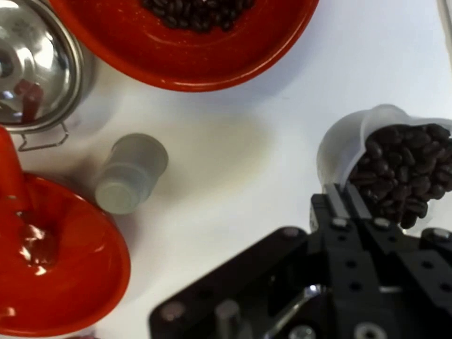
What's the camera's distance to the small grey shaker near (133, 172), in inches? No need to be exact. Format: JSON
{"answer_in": 9}
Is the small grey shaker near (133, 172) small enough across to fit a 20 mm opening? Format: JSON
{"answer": false}
